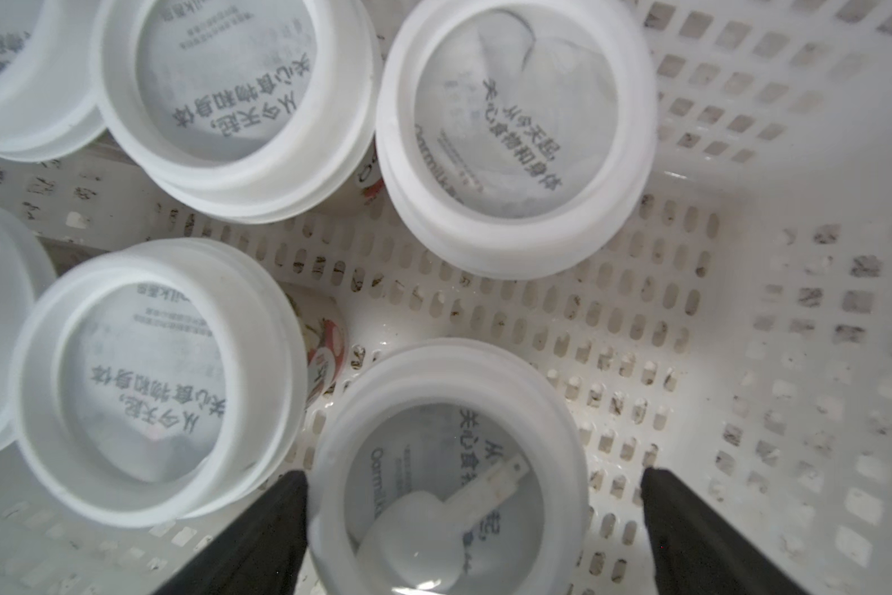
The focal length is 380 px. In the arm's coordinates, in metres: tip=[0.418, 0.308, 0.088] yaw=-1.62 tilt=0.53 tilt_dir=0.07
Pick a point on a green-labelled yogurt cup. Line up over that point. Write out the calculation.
Green-labelled yogurt cup: pixel (450, 473)
Going straight down, the gripper lands at: (469, 496)
Offset right in the image: about -0.004 m
Offset up in the image: about 0.007 m
Image right, in the arm's axes = (cos(yaw), sin(yaw)) = (cos(-1.62), sin(-1.62)) = (-0.049, -0.999)
Image up, in the arm's axes = (-sin(yaw), cos(yaw)) = (0.999, -0.049)
Move = offset right * image right + offset up * image up = -0.004 * (-0.049, -0.999) + 0.007 * (0.999, -0.049) = (0.007, 0.004) m
Goal = tip + move = (0.418, 0.308) + (0.007, 0.004) = (0.425, 0.312) m
Length of the move = sqrt(0.007^2 + 0.004^2) = 0.008 m
Lined up already (within 0.02 m)? 0.008 < 0.02, so yes
